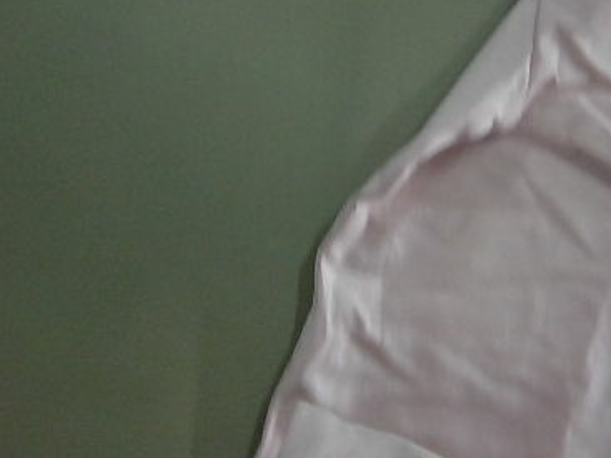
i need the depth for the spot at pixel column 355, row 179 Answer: 0.28 meters
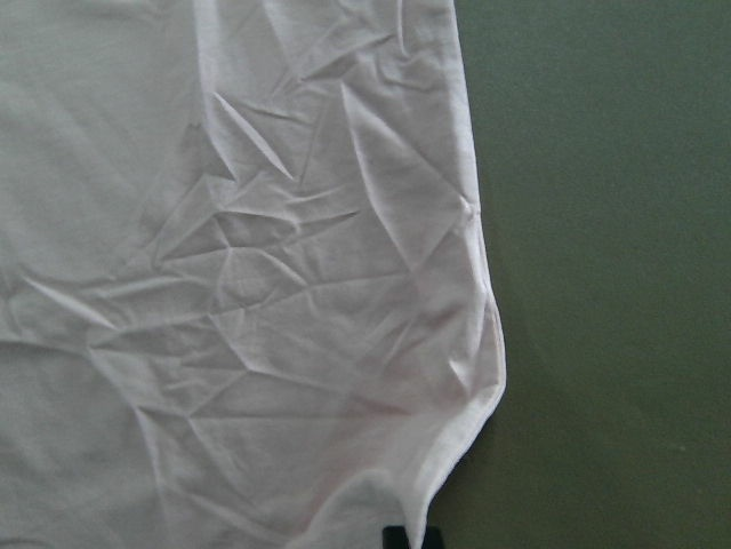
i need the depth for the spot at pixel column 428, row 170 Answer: 0.21 meters
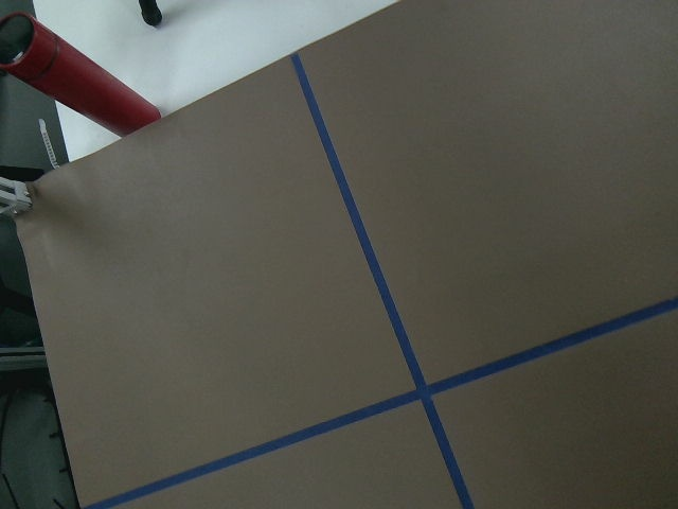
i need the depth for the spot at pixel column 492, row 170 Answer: 0.46 meters
